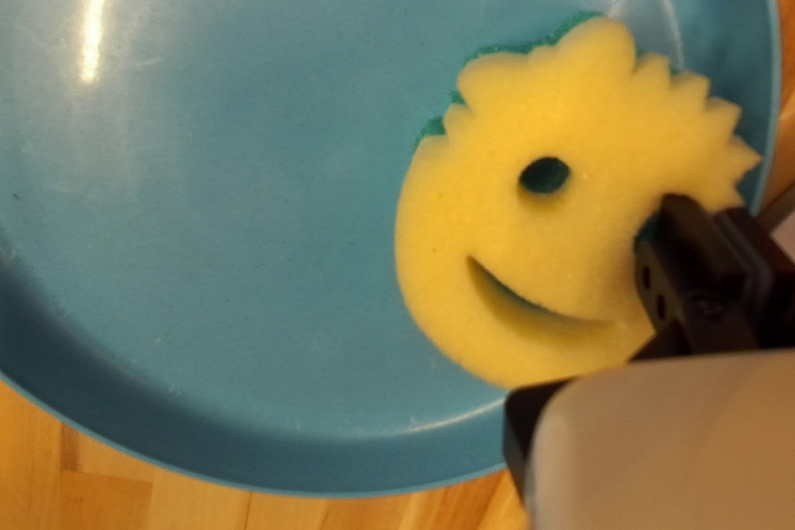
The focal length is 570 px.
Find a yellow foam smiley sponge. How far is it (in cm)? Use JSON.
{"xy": [584, 133], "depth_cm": 14.3}
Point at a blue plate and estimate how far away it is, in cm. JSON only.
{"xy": [201, 95], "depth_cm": 16.6}
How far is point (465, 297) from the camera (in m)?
0.16
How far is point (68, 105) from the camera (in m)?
0.16
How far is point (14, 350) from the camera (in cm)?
18.0
